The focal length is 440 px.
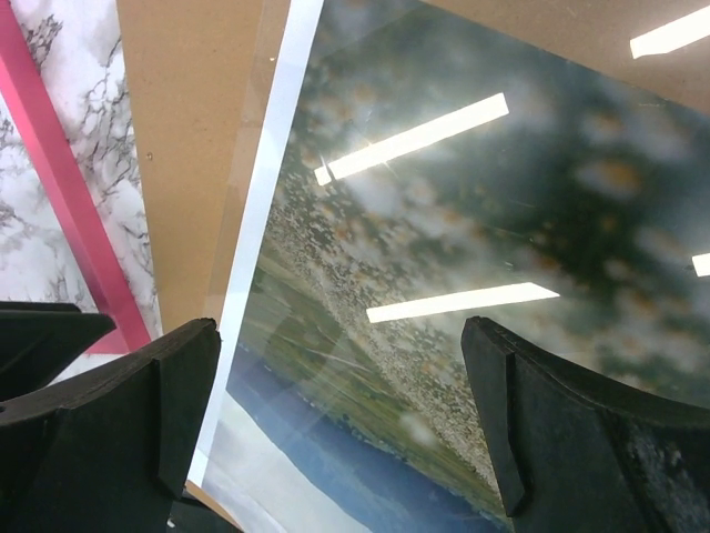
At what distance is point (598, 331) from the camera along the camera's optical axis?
0.17 m

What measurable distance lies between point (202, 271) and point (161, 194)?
55 millimetres

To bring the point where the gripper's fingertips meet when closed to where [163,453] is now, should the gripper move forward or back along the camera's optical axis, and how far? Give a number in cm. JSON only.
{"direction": "back", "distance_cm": 4.4}

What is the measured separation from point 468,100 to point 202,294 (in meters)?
0.21

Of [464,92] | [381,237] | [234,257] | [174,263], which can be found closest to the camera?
[464,92]

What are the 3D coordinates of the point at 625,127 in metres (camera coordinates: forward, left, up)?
(0.142, -0.088, 0.047)

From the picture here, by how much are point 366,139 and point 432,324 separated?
0.09m

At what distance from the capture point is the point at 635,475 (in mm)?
58

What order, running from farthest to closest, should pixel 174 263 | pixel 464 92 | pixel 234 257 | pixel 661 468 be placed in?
pixel 174 263 → pixel 234 257 → pixel 464 92 → pixel 661 468

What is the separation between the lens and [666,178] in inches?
5.52

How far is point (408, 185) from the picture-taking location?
0.19 metres

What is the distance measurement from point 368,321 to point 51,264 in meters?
0.34

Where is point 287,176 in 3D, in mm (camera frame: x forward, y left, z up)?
(219, 35, 47)

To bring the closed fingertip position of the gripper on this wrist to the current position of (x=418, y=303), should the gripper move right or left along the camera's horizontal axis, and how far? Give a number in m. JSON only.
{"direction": "right", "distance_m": 0.034}

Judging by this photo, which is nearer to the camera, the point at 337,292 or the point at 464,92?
the point at 464,92

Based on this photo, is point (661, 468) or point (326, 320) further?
point (326, 320)

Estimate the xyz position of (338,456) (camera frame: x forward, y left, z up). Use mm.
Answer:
(269, 12, -116)

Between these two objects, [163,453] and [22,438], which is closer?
[22,438]

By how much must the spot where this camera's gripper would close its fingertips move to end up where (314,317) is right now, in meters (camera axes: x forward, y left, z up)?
(0.092, 0.018, -0.007)

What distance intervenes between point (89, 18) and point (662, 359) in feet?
1.14

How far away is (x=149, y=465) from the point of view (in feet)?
0.32

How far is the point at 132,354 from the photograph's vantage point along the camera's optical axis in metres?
0.11

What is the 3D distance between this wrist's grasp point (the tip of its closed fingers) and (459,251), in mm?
67

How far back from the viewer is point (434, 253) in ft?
0.63

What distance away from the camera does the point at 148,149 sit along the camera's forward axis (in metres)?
0.27

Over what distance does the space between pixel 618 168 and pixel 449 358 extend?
106 millimetres

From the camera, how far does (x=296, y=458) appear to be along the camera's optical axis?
292 millimetres
